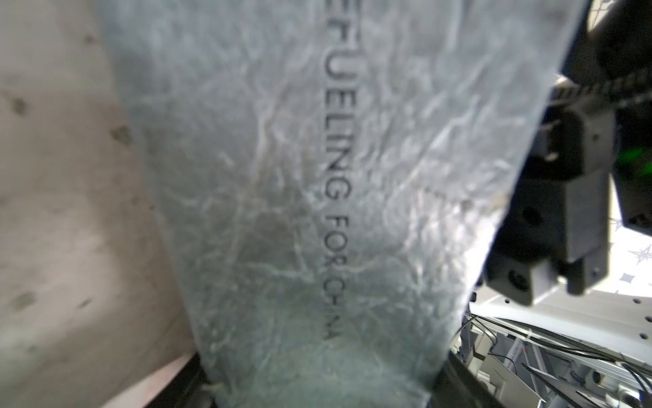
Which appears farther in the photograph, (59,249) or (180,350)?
(180,350)

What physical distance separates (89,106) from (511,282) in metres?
0.131

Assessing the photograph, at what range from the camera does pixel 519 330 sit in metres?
0.349

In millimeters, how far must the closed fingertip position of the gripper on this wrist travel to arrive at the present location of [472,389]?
53

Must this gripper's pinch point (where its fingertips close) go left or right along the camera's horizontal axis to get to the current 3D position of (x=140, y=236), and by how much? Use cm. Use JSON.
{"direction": "left", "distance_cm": 4.6}

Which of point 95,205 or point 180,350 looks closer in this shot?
point 95,205

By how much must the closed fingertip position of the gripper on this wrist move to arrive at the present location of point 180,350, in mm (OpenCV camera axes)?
(-47, -4, -20)

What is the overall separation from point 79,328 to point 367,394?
7.5cm

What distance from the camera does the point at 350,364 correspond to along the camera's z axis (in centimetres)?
6.3

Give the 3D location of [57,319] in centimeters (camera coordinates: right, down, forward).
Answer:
(-5.4, 2.3, 4.7)

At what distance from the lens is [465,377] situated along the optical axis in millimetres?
62

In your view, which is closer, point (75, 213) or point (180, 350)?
point (75, 213)

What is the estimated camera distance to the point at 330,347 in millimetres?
60

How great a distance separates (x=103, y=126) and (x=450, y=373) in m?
0.101

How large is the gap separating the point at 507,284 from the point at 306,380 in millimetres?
80

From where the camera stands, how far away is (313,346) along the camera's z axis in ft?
0.197

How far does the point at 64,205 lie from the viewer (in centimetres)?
4.4

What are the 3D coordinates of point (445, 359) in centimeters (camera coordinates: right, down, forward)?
(3.5, 4.3, 6.5)

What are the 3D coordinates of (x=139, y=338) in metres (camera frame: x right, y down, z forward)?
(-0.051, 0.036, 0.063)

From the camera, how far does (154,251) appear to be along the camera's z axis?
6.1cm

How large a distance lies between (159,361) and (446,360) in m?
0.086

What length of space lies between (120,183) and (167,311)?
39 mm

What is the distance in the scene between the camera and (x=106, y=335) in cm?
5.6

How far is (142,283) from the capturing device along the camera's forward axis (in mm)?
60
